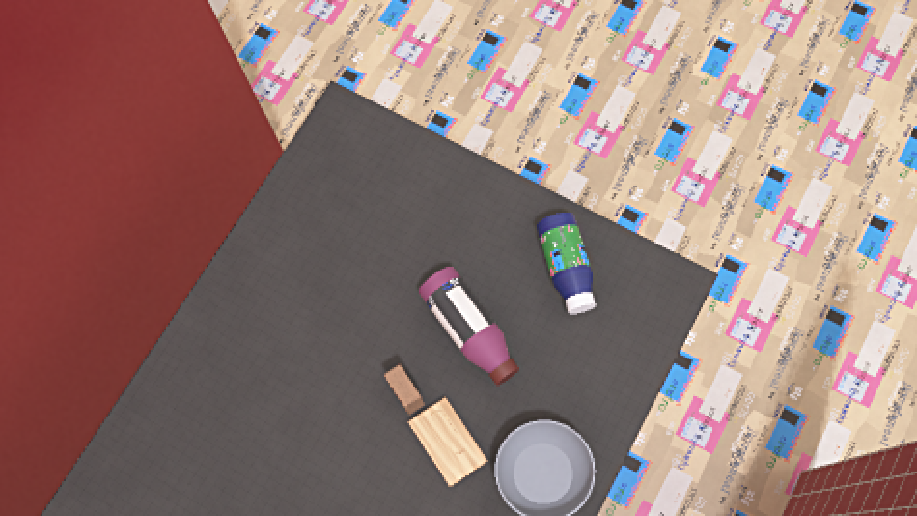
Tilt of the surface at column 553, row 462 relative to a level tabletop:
0°
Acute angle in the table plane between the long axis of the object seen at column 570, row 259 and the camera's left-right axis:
76°
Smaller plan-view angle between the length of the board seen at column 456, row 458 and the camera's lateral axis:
57°
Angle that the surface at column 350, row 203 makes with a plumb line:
90°
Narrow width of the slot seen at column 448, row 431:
0.6 in
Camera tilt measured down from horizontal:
71°
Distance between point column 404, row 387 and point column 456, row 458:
3.8 in
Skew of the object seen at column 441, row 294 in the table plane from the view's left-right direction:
55°
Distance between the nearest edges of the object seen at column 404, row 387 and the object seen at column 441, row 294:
2.5 in
